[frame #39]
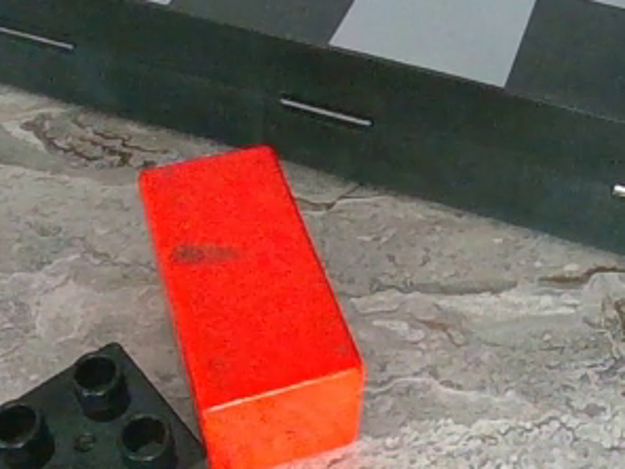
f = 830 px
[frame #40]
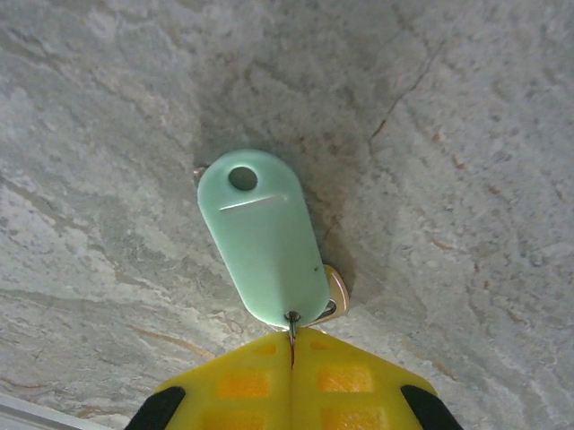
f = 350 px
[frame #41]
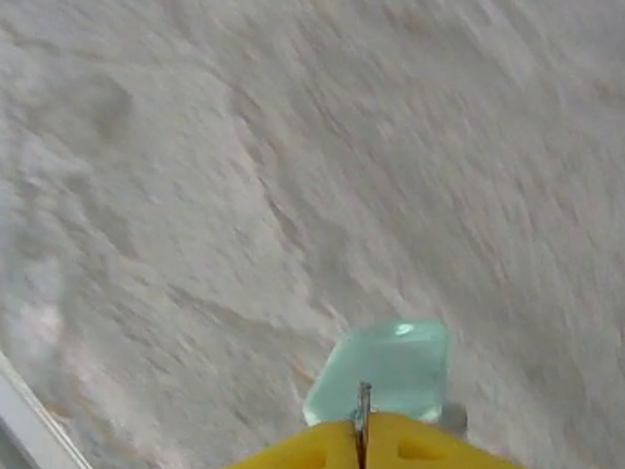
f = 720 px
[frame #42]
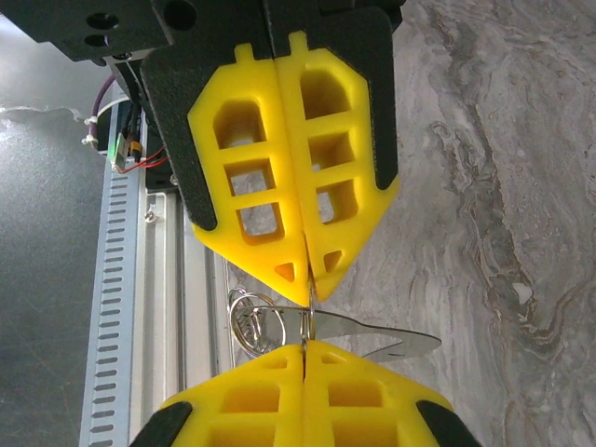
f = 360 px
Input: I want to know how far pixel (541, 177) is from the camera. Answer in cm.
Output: 42.5 centimeters.
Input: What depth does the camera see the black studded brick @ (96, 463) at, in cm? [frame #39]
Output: 14.4 centimeters.
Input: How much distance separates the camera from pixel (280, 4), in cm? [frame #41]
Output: 24.6 centimeters.
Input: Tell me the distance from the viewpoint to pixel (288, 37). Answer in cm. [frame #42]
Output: 7.2 centimeters.
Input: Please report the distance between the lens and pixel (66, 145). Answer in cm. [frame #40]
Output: 7.3 centimeters.
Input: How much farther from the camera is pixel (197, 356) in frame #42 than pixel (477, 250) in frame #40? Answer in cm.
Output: 24.6 centimeters.
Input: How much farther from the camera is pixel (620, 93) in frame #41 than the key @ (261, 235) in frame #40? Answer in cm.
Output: 14.3 centimeters.
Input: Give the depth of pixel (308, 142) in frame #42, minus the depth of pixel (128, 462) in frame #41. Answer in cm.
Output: -13.8 centimeters.
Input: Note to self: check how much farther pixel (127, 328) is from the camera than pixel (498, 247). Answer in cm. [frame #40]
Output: 2.1 centimeters.
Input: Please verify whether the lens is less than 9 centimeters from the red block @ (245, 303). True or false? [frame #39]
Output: False.
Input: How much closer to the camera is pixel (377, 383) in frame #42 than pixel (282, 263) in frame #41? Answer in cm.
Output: 15.5 centimeters.
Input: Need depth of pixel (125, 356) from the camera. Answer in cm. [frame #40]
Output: 11.1 centimeters.
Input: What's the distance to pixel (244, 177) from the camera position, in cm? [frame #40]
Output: 7.2 centimeters.
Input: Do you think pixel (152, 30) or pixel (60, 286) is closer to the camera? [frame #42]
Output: Pixel (152, 30).
